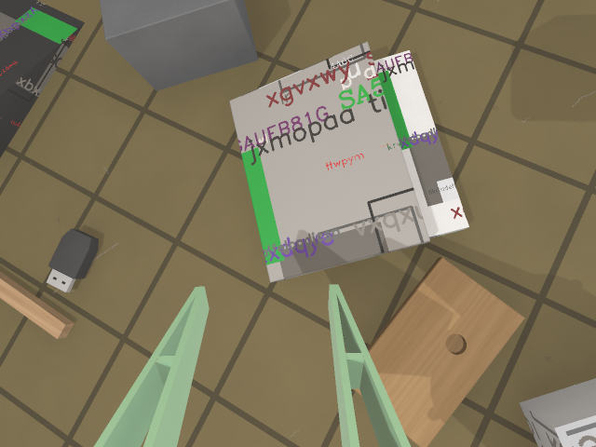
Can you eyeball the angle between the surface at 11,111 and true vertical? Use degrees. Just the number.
0
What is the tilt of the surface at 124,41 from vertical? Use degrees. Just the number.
0
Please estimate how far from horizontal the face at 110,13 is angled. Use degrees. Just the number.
0
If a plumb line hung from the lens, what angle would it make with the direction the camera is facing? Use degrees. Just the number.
12
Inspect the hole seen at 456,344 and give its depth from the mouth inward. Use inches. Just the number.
0.2
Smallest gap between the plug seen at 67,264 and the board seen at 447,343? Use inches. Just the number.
6.0
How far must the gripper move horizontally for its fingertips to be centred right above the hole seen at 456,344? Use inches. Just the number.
3.1
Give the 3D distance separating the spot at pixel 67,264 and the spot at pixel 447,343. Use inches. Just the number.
8.0
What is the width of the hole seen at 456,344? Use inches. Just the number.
0.4
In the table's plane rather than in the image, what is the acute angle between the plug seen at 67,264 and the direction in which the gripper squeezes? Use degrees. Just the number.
66
